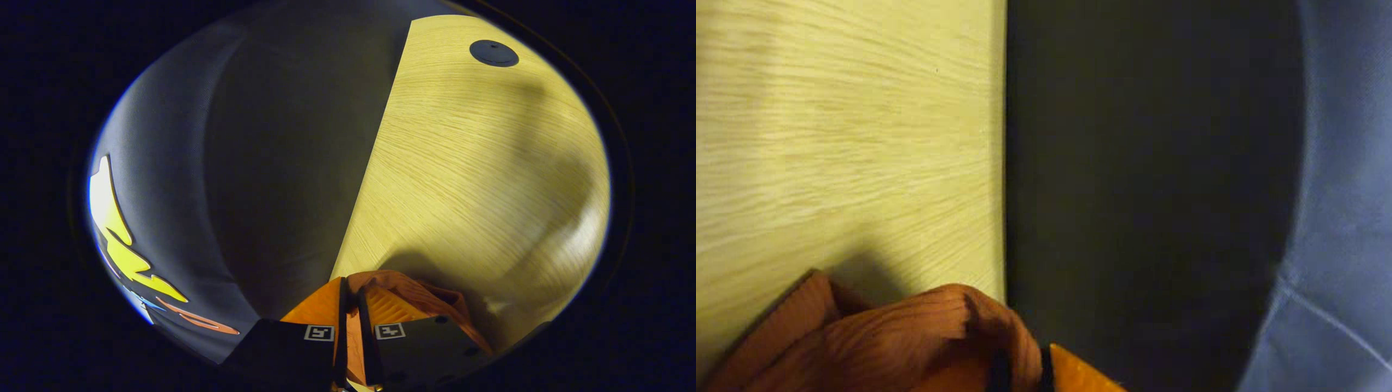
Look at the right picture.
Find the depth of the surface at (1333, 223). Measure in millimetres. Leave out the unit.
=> 154
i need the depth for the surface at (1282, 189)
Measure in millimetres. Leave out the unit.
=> 160
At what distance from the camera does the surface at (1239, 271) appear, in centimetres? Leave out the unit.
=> 17.4
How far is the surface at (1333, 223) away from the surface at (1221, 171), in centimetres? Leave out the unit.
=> 6.9
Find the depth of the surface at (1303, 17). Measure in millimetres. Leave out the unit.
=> 139
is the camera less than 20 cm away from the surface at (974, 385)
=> yes
